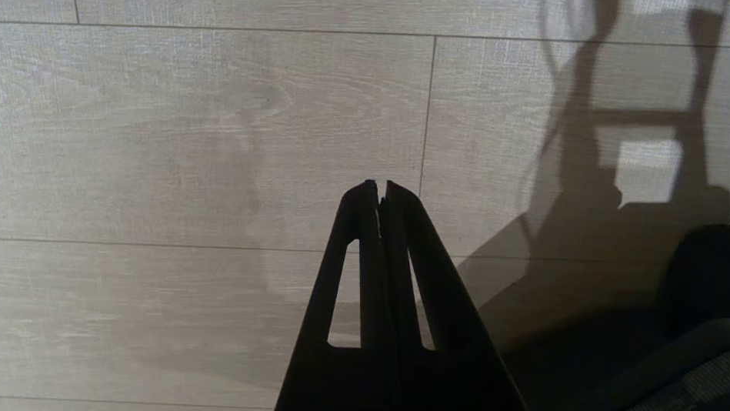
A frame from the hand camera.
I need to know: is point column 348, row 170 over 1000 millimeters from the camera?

no

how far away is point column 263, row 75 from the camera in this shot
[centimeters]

approx. 40.9 centimeters

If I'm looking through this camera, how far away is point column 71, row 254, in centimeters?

approx. 46.4 centimeters

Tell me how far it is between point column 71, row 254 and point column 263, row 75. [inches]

approx. 10.2 inches

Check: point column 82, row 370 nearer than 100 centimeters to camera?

yes

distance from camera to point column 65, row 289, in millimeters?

approx. 479 millimeters

